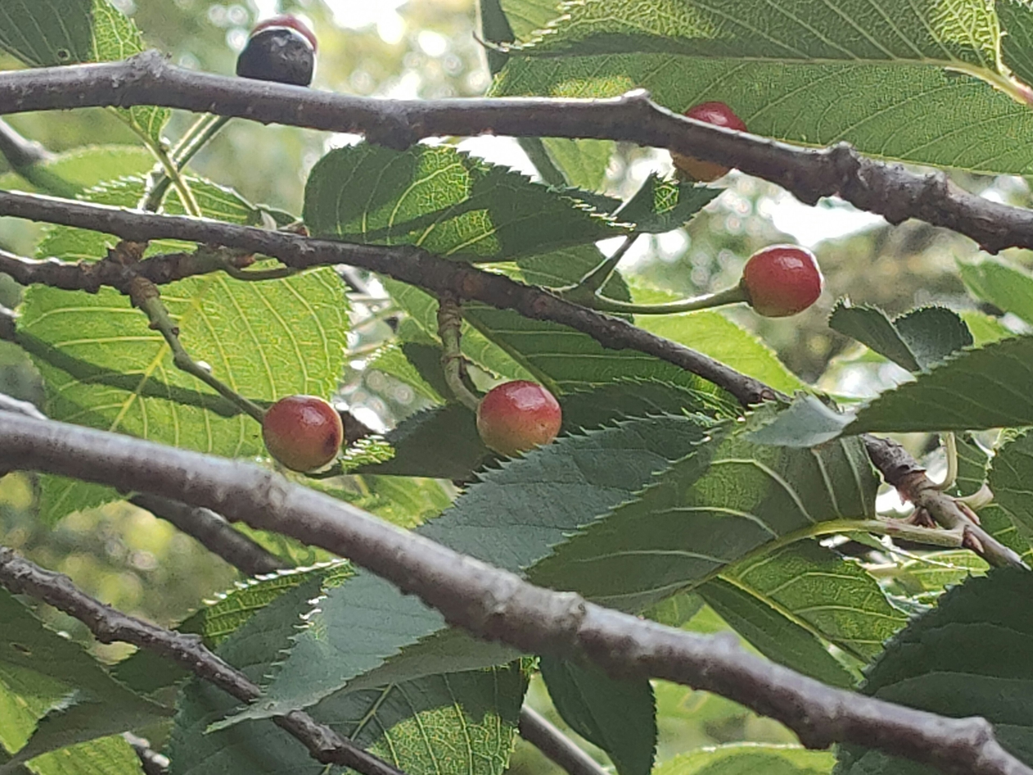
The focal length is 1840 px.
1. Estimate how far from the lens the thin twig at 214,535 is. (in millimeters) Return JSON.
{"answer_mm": 276}
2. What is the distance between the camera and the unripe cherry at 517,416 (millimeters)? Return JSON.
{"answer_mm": 215}
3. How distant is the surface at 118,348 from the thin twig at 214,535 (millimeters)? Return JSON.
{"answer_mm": 34}
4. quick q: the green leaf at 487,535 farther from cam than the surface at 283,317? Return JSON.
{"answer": false}
